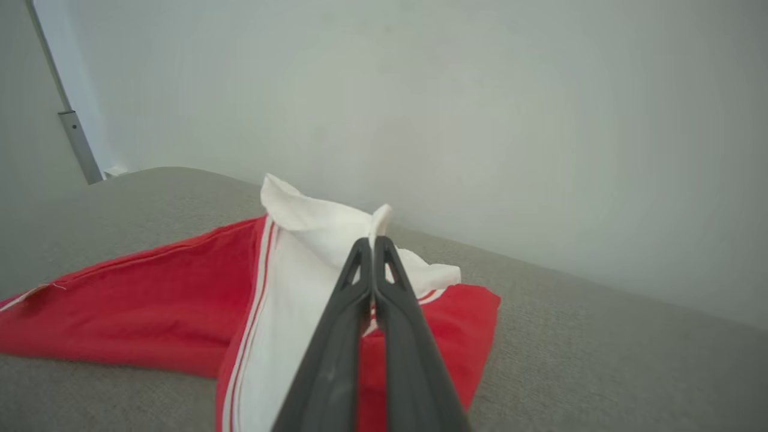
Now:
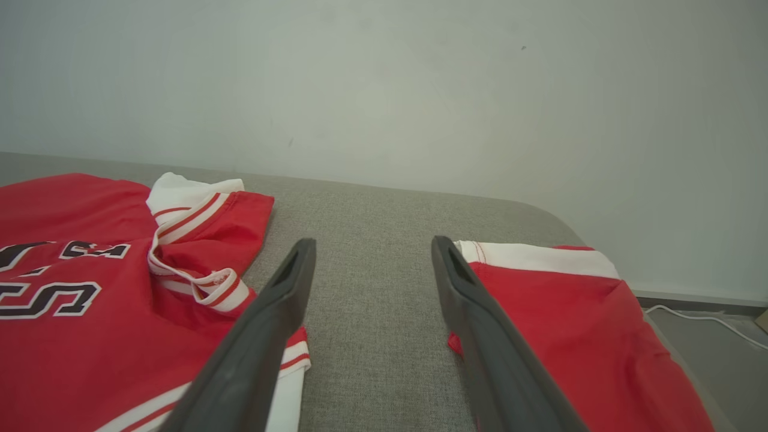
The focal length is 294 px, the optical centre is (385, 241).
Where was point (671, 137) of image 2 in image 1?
out of view
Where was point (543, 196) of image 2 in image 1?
out of view
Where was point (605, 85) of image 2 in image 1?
out of view
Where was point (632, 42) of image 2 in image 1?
out of view
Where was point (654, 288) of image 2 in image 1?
out of view
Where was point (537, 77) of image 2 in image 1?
out of view
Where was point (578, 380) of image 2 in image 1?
out of view
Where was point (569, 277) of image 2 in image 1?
out of view
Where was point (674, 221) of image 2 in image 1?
out of view
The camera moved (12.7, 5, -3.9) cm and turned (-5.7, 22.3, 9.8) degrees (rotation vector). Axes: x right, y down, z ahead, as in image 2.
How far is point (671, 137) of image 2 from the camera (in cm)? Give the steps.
Match in image 1: out of view, so can't triangulate
Depth by eye ≈ 48.8 cm
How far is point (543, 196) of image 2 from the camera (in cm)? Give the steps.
Match in image 1: out of view, so can't triangulate
Depth by eye ≈ 56.3 cm
